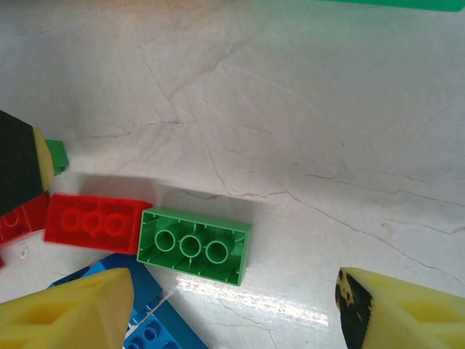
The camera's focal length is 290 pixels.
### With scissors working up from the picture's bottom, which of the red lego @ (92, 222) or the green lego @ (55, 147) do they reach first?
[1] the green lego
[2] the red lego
[2]

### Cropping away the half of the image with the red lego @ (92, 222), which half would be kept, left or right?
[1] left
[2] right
[2]

